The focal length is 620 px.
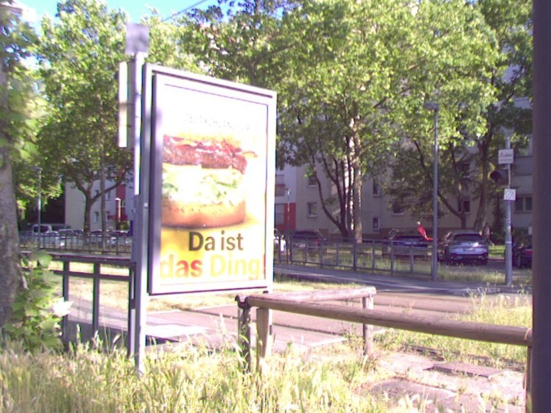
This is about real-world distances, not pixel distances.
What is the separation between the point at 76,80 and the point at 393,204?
2625cm

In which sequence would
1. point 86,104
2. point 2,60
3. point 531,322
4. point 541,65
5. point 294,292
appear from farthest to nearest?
point 86,104, point 531,322, point 2,60, point 294,292, point 541,65

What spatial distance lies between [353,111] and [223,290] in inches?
1011

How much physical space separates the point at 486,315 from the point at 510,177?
39002 millimetres

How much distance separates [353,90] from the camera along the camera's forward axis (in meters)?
30.1

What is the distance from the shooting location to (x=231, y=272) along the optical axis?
5.98 meters

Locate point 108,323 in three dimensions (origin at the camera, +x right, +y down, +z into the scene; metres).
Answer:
(-2.38, 1.65, 9.37)

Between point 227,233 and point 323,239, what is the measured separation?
13.4 meters

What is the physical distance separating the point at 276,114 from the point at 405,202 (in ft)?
151

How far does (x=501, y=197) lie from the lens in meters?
43.1

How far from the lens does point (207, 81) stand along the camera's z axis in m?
5.92

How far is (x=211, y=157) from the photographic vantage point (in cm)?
588

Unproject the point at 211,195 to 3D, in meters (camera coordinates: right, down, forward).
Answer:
(-0.58, -0.09, 5.88)

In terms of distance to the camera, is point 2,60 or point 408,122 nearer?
point 2,60

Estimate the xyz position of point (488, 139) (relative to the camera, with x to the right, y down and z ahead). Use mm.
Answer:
(12708, -3926, 36109)

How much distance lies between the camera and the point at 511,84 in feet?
124

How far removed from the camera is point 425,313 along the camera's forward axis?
32.8 ft

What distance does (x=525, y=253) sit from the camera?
2234 centimetres

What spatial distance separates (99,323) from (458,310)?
5.87 meters

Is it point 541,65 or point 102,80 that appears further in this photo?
point 102,80

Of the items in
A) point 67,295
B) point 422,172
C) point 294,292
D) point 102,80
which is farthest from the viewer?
point 422,172

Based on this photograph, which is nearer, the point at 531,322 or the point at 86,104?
the point at 531,322

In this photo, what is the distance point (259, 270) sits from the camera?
620cm
